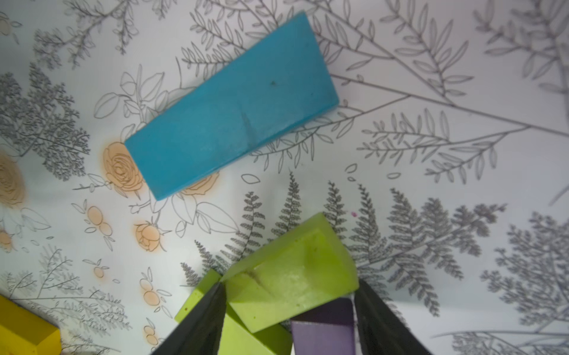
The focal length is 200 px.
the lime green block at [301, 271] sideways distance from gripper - 0.005 m to the right.
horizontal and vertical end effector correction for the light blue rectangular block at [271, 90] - 0.006 m to the left / 0.082 m up.
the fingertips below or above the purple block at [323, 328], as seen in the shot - Above.
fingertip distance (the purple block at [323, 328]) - 0.020 m.
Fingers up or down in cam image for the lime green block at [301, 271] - Up.
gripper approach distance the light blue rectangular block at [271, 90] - 0.013 m.
